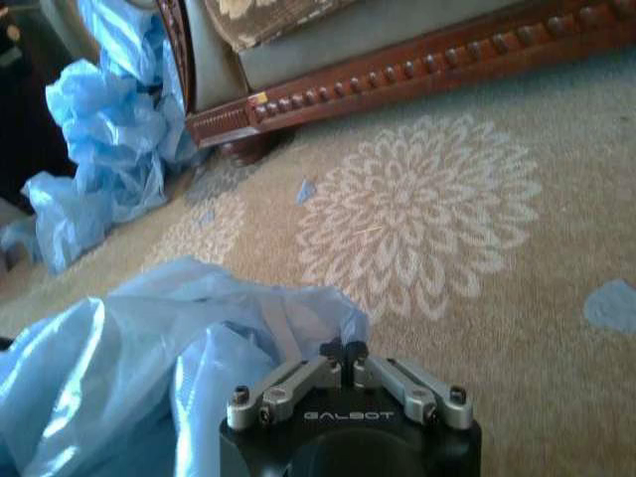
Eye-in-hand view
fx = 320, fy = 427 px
In camera coordinates, pixel (237, 37) has a depth of 26.6 inches.
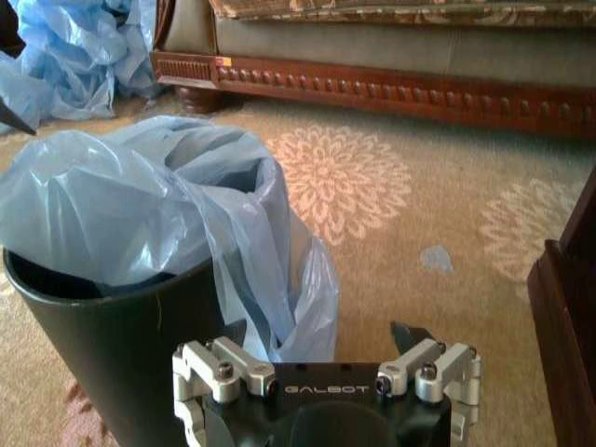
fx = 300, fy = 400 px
In camera coordinates, pixel (483, 241) has a depth of 24.0 inches.
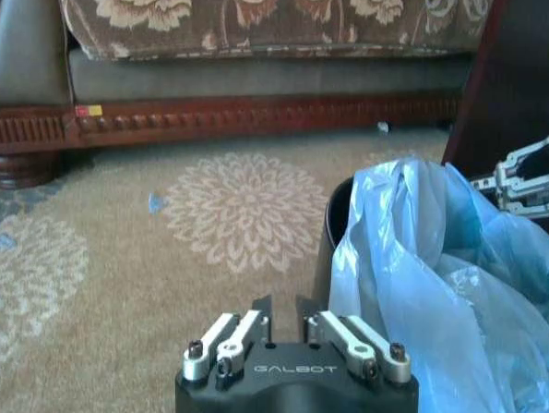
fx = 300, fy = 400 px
In camera coordinates, pixel (275, 64) has a depth of 34.1 inches.
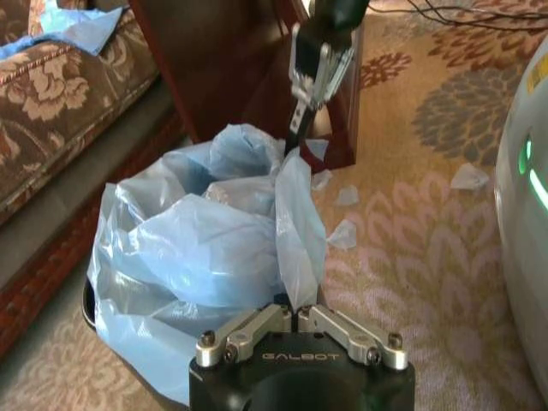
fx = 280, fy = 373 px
In camera coordinates, pixel (20, 248) has a depth of 27.5 inches.
